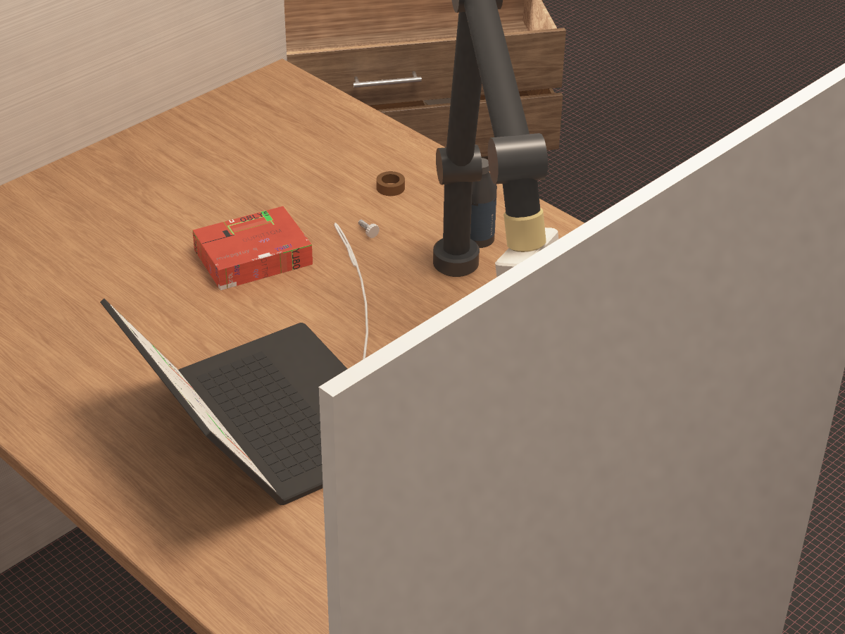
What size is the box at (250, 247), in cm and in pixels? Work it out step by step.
Actual size ~ 17.1 cm
Edges: (202, 261), (303, 233)
Apparent size = sqrt((303 - 202)**2 + (261 - 233)**2) = 105 px
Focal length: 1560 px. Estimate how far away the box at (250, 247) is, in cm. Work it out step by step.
Depth = focal length * actual size / apparent size = 1560 * 17.1 / 105 = 254.1 cm
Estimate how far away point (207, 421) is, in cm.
205.4
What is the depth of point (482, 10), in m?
2.108
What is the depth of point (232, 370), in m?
2.339
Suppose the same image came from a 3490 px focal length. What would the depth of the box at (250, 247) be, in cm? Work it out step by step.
Depth = focal length * actual size / apparent size = 3490 * 17.1 / 105 = 568.4 cm
